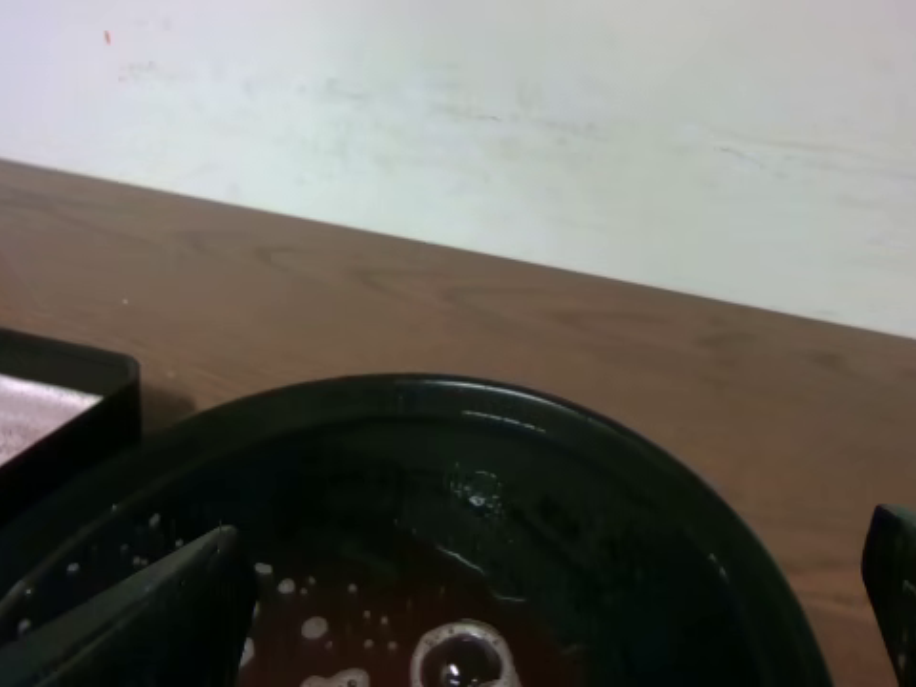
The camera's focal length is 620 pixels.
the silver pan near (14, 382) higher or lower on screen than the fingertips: higher
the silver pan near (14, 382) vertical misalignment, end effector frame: 10.6 centimetres down
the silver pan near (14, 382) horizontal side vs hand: left
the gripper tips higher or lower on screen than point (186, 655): higher
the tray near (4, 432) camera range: 33.8 centimetres
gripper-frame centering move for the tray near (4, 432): 29.7 centimetres to the left, 11.5 centimetres down
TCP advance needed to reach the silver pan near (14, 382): 25.4 centimetres
